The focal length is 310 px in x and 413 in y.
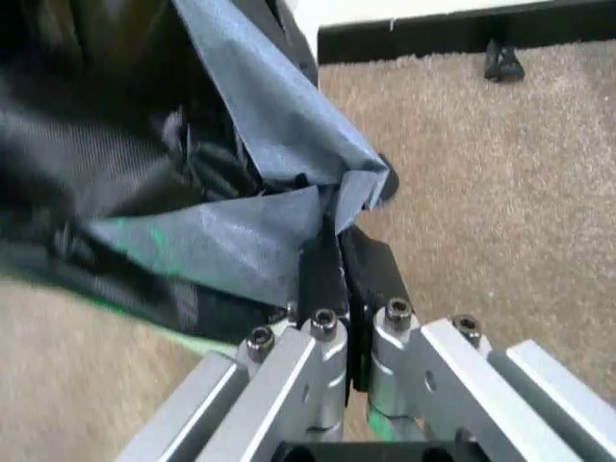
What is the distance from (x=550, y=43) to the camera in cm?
46.3

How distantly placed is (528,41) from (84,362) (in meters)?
0.714

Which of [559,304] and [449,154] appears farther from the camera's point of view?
[449,154]

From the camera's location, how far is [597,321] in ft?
1.025

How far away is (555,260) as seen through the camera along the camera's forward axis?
0.343 metres

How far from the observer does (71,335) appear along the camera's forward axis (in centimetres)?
41.9

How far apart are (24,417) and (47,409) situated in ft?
0.101

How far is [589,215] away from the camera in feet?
1.168

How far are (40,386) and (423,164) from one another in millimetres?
548

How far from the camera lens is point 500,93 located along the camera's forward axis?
17.58 inches

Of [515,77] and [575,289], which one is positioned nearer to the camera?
[575,289]

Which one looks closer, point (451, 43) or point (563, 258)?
point (563, 258)

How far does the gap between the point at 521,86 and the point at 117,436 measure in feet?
2.066

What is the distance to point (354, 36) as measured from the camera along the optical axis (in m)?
0.499

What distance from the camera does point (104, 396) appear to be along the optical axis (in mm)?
376

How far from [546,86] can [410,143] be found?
20.3 centimetres

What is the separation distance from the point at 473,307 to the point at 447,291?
0.094ft

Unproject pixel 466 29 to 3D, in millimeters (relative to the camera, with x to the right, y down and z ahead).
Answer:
(243, -230, 468)

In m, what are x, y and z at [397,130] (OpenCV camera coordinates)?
(0.134, -0.111, 0.454)

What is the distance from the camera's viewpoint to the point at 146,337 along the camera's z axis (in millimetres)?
398

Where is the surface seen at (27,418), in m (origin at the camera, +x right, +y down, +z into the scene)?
(-0.346, 0.174, 0.384)
